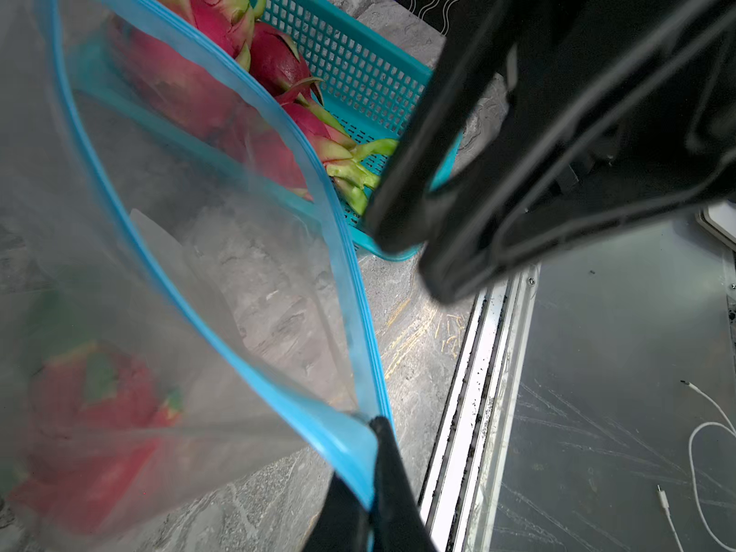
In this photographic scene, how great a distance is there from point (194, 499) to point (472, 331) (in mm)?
346

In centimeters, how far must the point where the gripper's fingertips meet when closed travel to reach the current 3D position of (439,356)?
31.7

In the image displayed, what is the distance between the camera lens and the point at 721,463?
1.519ft

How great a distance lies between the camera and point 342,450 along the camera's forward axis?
0.238 ft

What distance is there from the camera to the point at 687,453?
45.2 cm

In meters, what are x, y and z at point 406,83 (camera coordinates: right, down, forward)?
(0.051, -0.238, 0.395)

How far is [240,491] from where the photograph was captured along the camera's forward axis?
0.991 ft

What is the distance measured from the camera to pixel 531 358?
0.429 metres

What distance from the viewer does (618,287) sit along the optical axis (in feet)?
1.693

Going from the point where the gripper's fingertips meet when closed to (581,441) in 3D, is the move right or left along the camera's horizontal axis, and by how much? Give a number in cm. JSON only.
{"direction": "right", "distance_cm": 28.1}

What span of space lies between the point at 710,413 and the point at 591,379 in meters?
0.233

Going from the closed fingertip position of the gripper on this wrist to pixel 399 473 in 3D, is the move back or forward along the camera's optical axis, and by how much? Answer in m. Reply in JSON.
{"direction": "back", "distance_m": 0.025}

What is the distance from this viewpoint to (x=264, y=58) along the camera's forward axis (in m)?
0.349

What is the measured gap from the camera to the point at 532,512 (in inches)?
14.50

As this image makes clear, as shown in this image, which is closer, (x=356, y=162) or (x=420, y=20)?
(x=356, y=162)

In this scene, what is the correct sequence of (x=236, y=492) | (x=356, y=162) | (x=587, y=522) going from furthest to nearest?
(x=587, y=522)
(x=356, y=162)
(x=236, y=492)

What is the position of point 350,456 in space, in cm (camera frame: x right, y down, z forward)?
(-0.4, 3.8, 7.3)

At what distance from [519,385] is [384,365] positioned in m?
0.188

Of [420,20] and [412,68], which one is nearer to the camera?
[412,68]

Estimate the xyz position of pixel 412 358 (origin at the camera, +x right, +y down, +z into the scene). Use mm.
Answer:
(55, 94, 386)

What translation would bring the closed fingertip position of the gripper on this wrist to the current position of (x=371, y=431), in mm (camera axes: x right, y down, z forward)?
(-1, -6, -12)

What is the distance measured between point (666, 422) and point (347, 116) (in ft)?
2.087

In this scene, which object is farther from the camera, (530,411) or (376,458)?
(530,411)

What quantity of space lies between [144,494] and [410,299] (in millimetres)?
317

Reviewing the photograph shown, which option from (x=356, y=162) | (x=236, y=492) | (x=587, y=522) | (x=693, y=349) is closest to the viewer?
(x=236, y=492)

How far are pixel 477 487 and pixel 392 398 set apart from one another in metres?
0.135

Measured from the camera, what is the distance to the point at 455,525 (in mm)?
344
